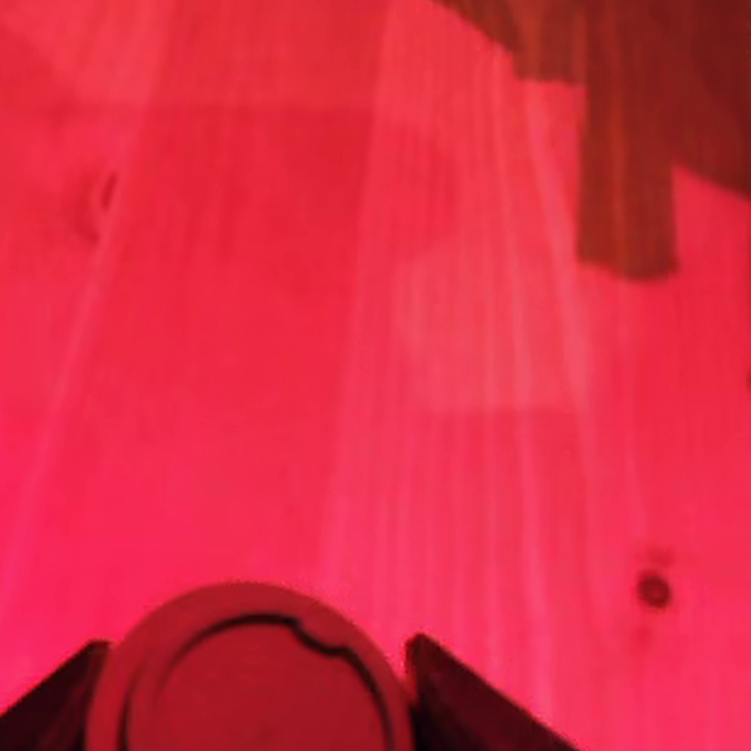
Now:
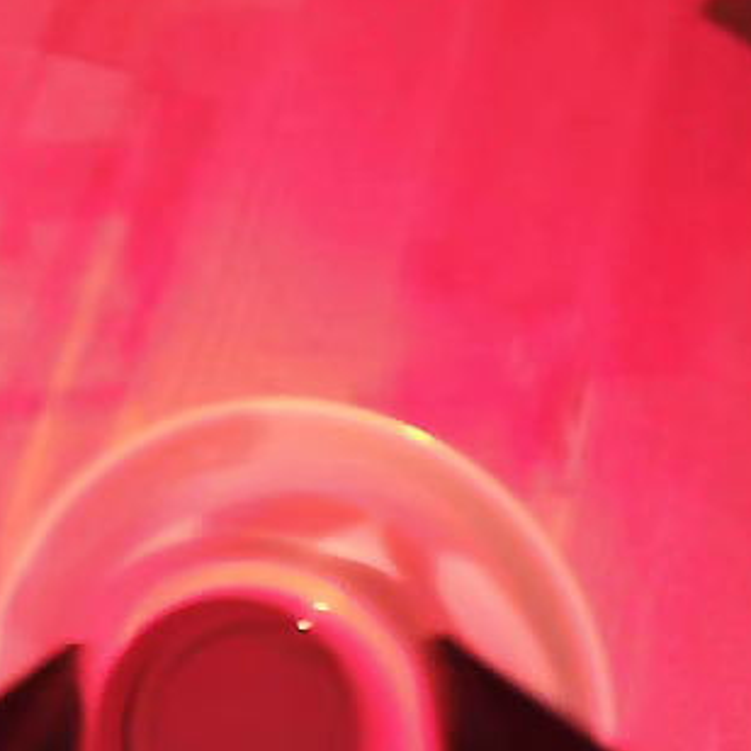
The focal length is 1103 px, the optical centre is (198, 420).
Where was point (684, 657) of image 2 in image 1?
[239, 426]
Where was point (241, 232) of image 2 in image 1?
out of view
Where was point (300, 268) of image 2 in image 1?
out of view
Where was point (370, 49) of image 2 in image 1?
out of view
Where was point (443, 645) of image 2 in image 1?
on the gripper
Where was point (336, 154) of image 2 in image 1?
out of view
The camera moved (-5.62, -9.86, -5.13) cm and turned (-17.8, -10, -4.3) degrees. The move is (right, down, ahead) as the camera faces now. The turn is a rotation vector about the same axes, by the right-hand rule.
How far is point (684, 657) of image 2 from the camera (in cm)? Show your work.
Same point in image 1: (239, 426)
Lens distortion: small
Corrected for the turn = (239, 426) rotated by (17.8, 10, 4.3) degrees = (456, 79)
Shift in y = 79 − 657 = -578 px
Pixels from centre = 79 − 420 = -341 px
Depth = (focal length × move down − pixels from centre × move ahead) / shift = (1103 × (-9.86) − (-341) × (-5.13)) / (-578) = (-10875.58 − 1749.33) / (-578) = -12624.91 / (-578) = 21.8 cm
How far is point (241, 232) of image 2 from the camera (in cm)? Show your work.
Same point in image 1: out of view, so can't triangulate
Depth ≈ 24.3 cm
